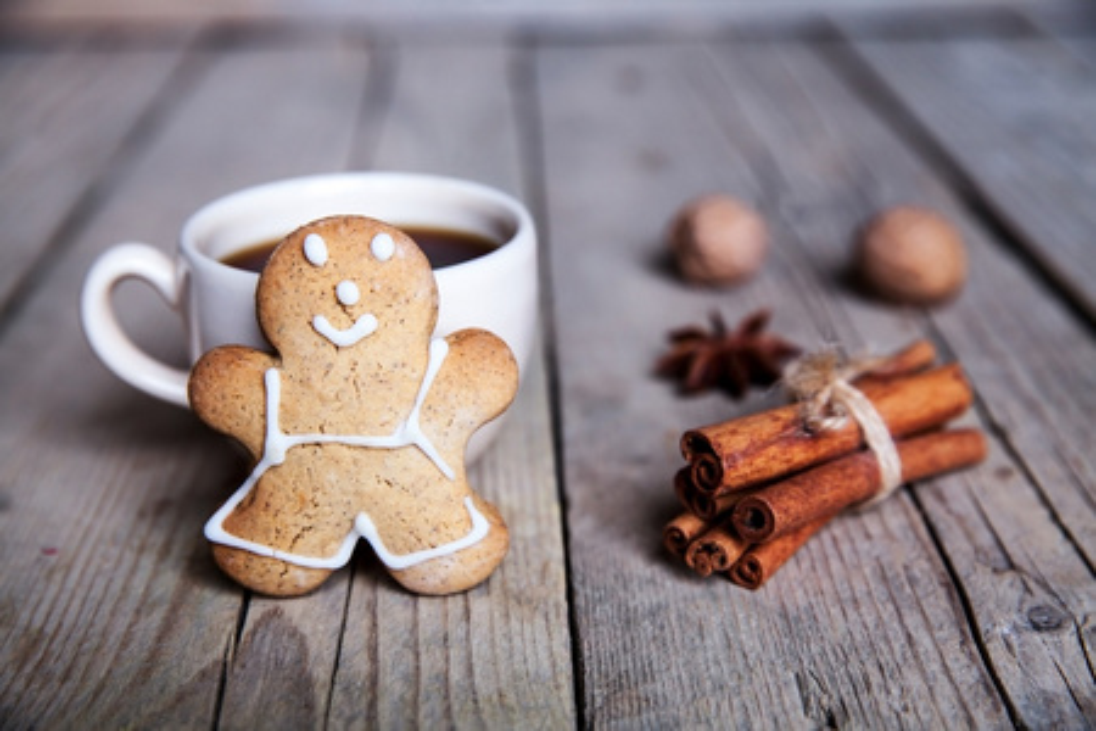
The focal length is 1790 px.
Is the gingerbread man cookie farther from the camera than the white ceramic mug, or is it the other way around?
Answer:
The white ceramic mug.
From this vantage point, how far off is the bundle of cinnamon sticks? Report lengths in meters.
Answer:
Roughly 0.407 metres.
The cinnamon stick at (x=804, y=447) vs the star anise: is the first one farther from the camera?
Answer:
No.
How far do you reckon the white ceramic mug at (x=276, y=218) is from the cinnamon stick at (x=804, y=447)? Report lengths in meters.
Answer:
Roughly 0.140 metres.
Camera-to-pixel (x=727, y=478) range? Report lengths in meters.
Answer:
Roughly 0.391 metres.
